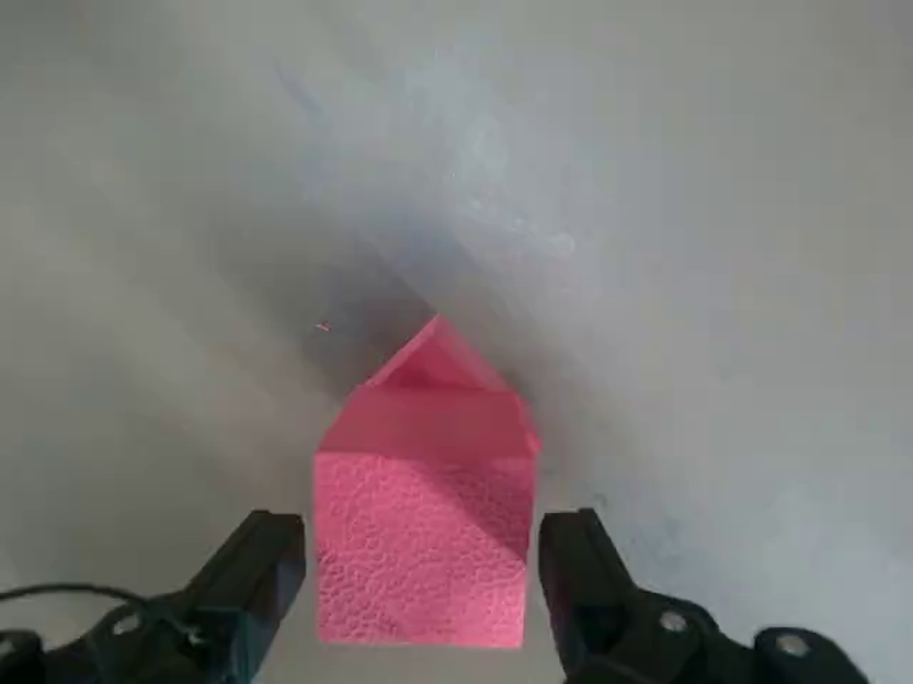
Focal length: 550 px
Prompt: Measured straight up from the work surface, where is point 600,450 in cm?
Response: It's 0.0 centimeters up.

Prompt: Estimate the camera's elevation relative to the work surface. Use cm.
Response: It's 25.7 centimeters up.

